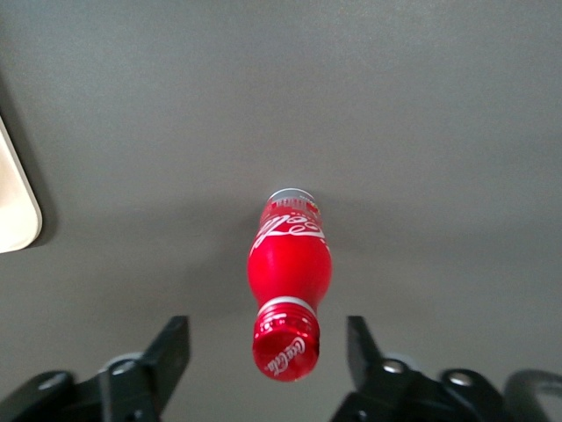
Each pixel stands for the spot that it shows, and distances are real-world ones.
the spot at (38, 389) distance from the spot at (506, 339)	38.2 cm
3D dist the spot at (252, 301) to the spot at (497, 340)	24.5 cm
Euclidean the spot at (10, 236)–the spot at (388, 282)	35.4 cm
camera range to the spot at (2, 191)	29.7 cm
